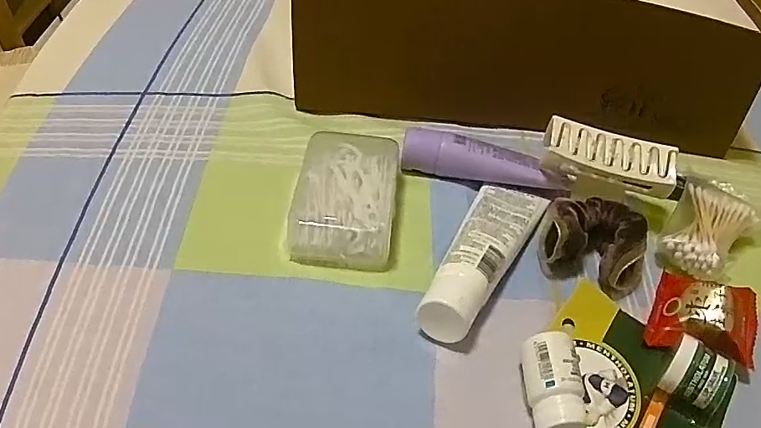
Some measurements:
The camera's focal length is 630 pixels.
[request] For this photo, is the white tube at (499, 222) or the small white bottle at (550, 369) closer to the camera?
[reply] small white bottle
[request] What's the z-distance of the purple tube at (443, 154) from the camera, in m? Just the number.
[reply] 0.380
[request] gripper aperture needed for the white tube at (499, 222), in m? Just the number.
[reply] 0.031
